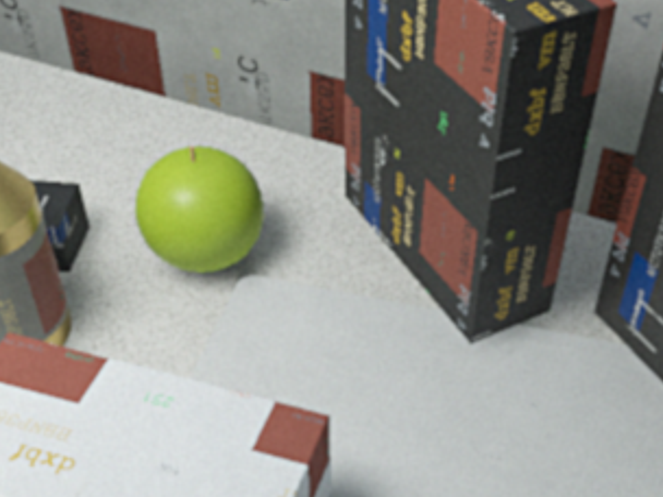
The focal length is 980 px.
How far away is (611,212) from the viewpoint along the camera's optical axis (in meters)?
0.85

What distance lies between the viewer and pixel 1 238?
0.51m

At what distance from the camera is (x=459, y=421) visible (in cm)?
53.3

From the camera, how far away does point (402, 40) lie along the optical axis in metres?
0.54

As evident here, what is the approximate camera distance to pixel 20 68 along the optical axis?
808 mm

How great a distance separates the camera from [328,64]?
88.9cm

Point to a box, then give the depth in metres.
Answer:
[123,491], 0.426 metres

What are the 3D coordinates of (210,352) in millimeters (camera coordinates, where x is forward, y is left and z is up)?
(574, 71, -61)

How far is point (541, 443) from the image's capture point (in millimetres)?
521

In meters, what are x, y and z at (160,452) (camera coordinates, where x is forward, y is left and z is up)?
(0.442, 0.078, -0.093)

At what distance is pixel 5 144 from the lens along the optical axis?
73.0cm

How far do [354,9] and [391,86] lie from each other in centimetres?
5.1
